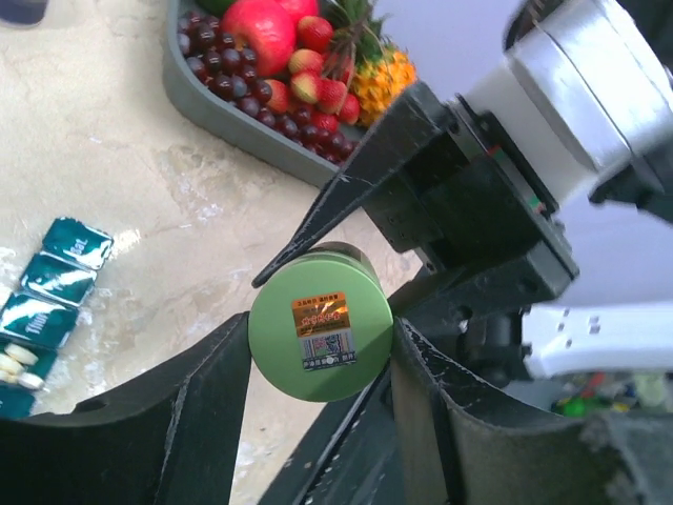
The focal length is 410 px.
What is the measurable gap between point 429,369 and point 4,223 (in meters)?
0.318

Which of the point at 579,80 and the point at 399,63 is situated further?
the point at 399,63

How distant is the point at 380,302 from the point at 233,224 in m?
0.300

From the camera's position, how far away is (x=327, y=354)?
5.45 inches

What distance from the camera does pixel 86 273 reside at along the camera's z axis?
0.936 ft

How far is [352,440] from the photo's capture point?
43.0 centimetres

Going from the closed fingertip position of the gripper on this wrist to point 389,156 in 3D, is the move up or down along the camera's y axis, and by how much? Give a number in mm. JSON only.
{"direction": "up", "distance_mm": 65}

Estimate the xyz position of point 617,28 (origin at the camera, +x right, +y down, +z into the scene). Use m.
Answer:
(0.068, -0.056, 0.100)

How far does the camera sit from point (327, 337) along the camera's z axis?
138 mm

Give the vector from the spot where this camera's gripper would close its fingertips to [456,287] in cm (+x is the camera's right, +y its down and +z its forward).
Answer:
(5.7, -1.1, 2.9)

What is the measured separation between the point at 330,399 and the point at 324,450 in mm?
305

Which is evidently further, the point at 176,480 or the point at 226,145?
the point at 226,145

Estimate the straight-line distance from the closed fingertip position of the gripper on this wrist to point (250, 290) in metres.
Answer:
0.265

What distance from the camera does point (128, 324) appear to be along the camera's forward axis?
0.316 meters

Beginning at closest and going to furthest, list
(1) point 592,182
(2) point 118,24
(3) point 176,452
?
1. (3) point 176,452
2. (1) point 592,182
3. (2) point 118,24

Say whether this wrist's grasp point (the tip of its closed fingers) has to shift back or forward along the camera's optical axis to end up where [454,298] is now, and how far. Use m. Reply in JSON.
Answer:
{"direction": "forward", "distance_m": 0.031}

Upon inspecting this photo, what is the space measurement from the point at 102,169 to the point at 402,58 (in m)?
0.387

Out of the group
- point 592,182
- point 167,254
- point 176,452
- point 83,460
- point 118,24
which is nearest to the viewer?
point 83,460

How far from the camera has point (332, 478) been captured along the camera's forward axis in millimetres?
400

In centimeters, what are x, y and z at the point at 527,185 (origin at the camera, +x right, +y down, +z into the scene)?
(7.2, -2.7, 16.0)

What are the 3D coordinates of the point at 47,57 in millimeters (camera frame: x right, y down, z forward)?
(-240, -161, 329)

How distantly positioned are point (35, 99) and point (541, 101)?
1.191ft

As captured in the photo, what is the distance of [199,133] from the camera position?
41.0cm

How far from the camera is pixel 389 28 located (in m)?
0.636

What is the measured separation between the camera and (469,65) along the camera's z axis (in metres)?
0.606

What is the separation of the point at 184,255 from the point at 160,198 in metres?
0.055
